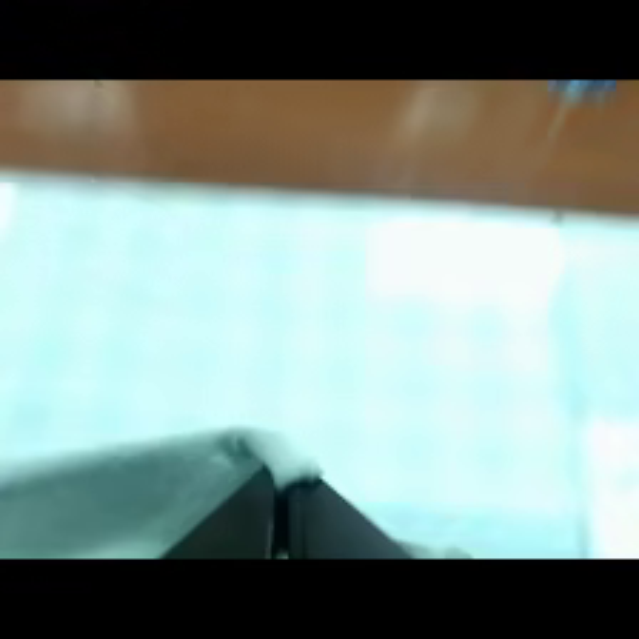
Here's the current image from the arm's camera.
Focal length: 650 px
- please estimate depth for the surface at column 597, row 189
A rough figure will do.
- It's roughly 80 cm from the lens.
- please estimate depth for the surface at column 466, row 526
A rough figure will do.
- It's roughly 62 cm from the lens.
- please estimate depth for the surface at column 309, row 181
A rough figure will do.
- It's roughly 80 cm from the lens.
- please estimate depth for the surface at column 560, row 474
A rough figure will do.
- It's roughly 65 cm from the lens.
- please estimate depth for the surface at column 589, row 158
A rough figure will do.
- It's roughly 82 cm from the lens.
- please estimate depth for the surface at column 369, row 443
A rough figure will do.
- It's roughly 66 cm from the lens.
